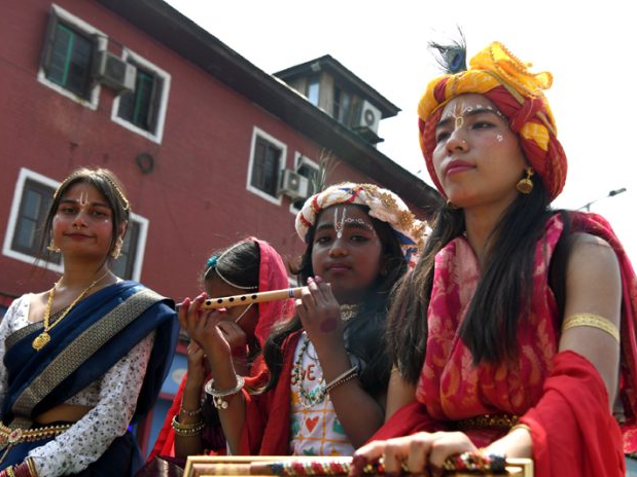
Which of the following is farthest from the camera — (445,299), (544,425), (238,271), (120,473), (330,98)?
(330,98)

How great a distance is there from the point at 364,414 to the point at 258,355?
1169 mm

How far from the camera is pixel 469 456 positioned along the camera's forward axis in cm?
122

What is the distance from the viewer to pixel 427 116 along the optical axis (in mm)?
2330

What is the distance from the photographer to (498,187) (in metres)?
2.08

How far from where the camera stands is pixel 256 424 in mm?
2872

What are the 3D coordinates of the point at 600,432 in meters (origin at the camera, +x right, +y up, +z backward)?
(0.58, -0.40, -1.51)

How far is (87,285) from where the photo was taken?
10.5 feet

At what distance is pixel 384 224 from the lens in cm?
320

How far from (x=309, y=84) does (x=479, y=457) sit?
1946cm

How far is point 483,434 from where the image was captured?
72.8 inches

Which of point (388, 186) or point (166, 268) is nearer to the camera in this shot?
point (166, 268)

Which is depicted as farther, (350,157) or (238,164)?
(350,157)

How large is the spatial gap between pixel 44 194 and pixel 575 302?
443 inches

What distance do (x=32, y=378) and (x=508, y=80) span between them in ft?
6.68

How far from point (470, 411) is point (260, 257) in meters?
1.96

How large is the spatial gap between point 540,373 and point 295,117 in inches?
598

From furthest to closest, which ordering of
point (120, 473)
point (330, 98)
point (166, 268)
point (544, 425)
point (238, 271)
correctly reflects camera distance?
point (330, 98) → point (166, 268) → point (238, 271) → point (120, 473) → point (544, 425)

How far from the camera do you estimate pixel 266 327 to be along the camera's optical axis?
342 centimetres

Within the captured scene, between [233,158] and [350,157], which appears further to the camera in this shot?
[350,157]

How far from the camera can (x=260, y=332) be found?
3410mm

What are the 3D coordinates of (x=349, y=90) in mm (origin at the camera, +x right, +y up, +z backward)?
(862, 4120, -20472)

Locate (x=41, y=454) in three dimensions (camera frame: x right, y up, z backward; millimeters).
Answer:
(-956, -748, -2554)
